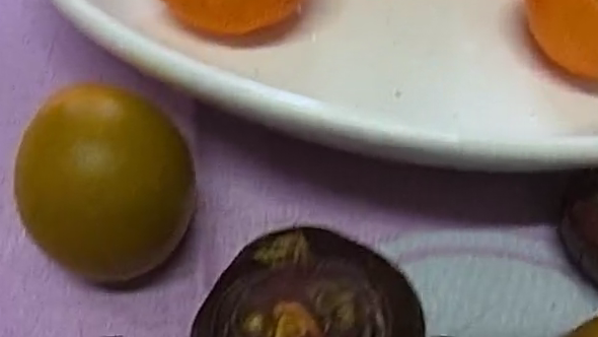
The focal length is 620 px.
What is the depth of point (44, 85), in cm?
16.4
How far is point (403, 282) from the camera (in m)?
0.112
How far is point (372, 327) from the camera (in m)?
0.104
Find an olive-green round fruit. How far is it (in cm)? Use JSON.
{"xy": [103, 180], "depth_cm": 11.2}
